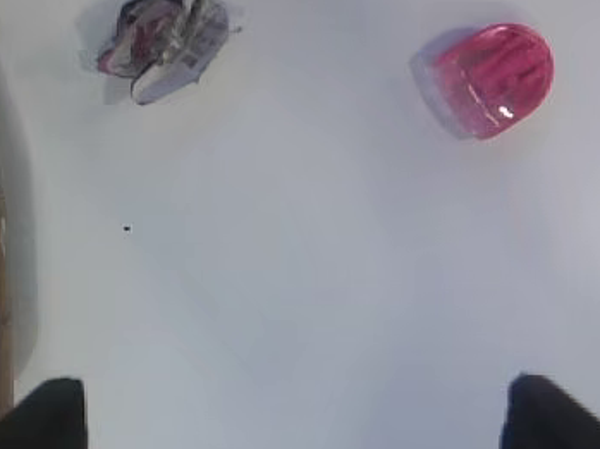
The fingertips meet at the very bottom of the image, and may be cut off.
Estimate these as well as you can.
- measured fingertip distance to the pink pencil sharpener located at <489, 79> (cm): 22.5
